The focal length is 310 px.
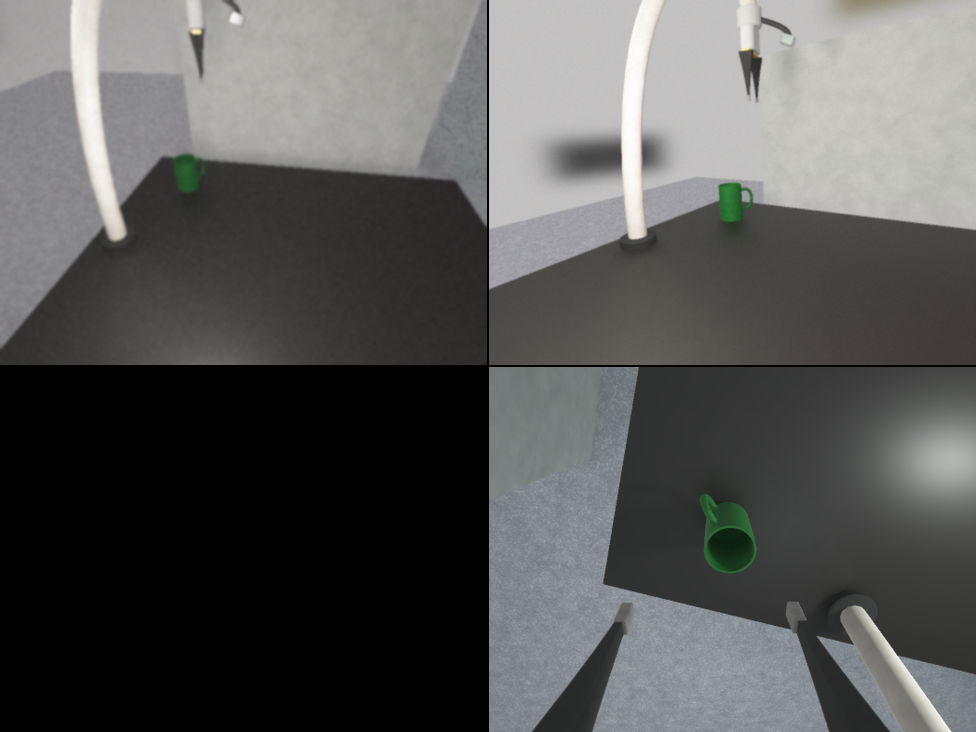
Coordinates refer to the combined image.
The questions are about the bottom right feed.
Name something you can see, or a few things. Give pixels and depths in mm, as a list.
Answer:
- mug (727, 542): 510 mm

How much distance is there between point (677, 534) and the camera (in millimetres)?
507

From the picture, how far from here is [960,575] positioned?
568mm

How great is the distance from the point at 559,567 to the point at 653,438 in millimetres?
1328

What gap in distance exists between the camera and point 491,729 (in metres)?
1.991

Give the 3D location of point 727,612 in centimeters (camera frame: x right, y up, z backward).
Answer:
(-1.0, -11.8, -57.9)

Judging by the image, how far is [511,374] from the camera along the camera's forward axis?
66.0cm

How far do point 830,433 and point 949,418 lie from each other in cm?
16.6

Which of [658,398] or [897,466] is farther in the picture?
[897,466]

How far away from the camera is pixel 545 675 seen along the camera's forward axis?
5.925ft

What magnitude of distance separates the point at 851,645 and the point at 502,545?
1.921 meters

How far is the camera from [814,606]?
58.3 centimetres

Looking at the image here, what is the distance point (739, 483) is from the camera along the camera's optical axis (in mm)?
476

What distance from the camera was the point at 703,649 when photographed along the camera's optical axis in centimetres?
177.2

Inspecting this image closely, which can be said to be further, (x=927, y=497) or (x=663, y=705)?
(x=663, y=705)

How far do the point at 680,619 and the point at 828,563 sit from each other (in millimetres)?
1263

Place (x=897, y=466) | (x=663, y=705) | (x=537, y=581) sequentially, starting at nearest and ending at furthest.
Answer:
(x=897, y=466), (x=537, y=581), (x=663, y=705)

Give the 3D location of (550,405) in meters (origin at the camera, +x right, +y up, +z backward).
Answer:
(-0.525, 0.416, -0.858)
